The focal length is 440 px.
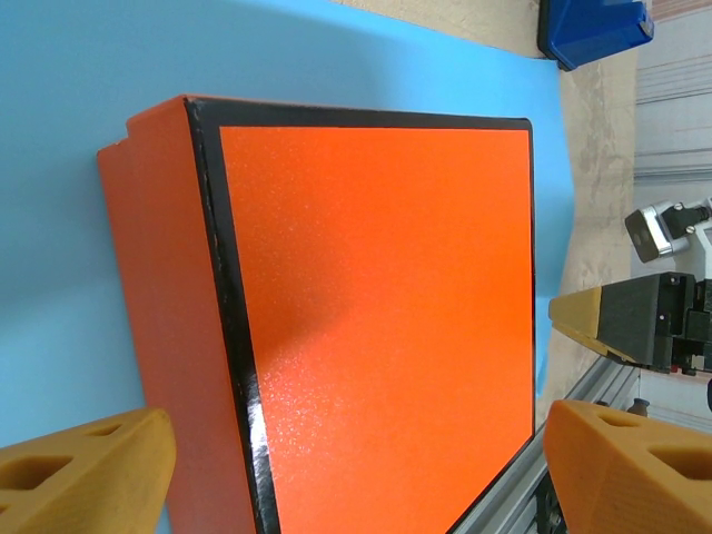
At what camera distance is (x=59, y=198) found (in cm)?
12.3

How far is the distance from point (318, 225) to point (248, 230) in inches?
0.73

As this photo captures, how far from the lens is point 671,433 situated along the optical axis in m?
0.073

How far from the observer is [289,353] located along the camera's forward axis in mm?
98

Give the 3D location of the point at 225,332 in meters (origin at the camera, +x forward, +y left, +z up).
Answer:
(0.088, 0.026, -0.014)

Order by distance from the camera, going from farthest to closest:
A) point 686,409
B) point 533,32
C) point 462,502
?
point 686,409
point 533,32
point 462,502

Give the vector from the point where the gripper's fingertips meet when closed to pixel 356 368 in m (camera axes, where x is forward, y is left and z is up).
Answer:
(0.020, 0.000, 0.007)

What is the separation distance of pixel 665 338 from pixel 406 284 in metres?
0.245

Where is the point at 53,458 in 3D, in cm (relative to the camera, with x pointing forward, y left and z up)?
(7.2, 5.0, -3.3)

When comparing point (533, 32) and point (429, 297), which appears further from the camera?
point (533, 32)

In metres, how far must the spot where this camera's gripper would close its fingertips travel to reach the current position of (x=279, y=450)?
0.019

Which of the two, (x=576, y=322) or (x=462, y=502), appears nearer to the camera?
(x=462, y=502)

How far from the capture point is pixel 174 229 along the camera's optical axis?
0.096 metres

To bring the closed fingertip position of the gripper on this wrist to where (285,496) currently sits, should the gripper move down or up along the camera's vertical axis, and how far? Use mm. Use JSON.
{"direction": "down", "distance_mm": 20}

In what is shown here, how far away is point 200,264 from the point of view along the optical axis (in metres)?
0.090

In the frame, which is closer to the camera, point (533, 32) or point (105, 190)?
point (105, 190)

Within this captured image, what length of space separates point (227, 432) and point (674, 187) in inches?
28.63

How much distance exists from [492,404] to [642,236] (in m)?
0.258

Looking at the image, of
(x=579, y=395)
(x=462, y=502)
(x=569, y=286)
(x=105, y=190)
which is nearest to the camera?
(x=105, y=190)

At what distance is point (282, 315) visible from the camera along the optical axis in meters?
0.096

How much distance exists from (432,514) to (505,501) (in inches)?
11.25

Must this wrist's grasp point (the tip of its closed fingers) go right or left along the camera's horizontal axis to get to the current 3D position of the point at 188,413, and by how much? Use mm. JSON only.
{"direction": "left", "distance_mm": 44}

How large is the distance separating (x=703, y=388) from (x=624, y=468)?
0.784 metres

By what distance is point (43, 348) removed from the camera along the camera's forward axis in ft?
0.403

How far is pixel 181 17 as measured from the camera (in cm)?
14.4

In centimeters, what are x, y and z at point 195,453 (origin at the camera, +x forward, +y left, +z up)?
(11.6, 4.2, -5.1)

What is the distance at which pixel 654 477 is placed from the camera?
0.201 ft
